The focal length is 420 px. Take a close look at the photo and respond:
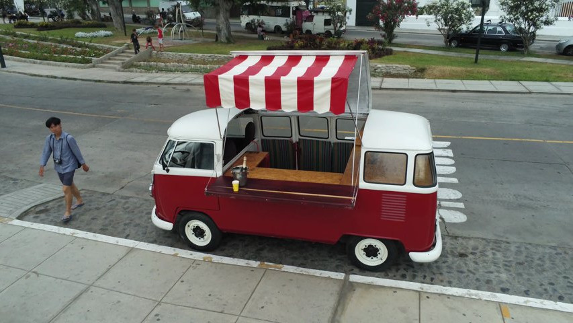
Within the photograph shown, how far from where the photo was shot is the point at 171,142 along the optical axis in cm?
671

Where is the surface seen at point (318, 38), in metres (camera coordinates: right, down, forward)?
(1.86, -7.21, 24.44)

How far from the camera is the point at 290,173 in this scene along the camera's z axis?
6.71 m

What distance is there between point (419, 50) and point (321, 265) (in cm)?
2302

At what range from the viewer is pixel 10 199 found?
892cm

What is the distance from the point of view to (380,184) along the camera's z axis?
5.79 metres

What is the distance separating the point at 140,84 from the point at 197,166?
16.5 m

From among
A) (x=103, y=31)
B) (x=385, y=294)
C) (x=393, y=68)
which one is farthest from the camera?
(x=103, y=31)

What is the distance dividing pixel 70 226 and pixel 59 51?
83.0 ft

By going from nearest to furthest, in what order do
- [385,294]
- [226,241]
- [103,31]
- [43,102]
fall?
1. [385,294]
2. [226,241]
3. [43,102]
4. [103,31]

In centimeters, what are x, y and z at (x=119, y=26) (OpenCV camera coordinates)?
(-1456, -1177, 3631)

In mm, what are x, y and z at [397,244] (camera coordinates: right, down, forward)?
(1675, 1253, 6277)

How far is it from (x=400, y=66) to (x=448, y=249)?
52.5 ft

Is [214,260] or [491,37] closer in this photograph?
[214,260]

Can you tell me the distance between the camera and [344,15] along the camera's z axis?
113 feet

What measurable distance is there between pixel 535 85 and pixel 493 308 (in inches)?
621

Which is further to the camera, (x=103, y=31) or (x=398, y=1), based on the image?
(x=103, y=31)

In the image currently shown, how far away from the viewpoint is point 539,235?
7.20 meters

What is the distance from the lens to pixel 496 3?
2788cm

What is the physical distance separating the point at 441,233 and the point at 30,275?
6.75 m

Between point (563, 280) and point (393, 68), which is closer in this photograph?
point (563, 280)

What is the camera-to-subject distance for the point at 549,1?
23.1m

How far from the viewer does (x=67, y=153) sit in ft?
25.2
